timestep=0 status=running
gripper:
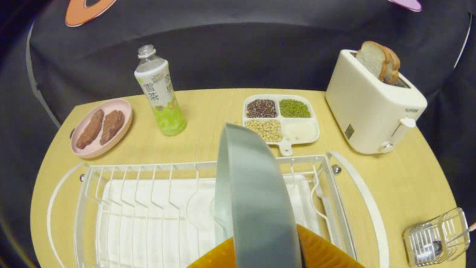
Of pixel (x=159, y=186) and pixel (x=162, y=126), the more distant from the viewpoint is pixel (x=162, y=126).
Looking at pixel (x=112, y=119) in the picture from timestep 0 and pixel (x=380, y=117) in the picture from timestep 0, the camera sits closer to pixel (x=380, y=117) in the picture from timestep 0.
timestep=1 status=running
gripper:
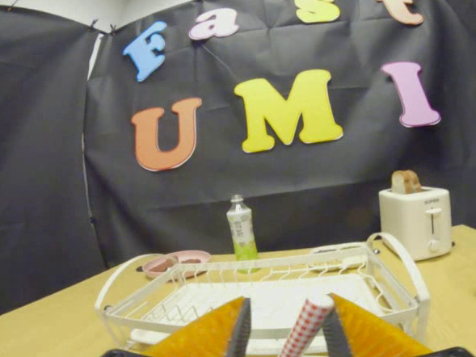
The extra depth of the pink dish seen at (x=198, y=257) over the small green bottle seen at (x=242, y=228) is 156 mm.
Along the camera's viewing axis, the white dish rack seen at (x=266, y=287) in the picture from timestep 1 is 455 mm out.
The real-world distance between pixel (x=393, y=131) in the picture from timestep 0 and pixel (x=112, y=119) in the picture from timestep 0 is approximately 678 mm.
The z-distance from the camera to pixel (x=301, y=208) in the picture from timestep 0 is 278 mm.
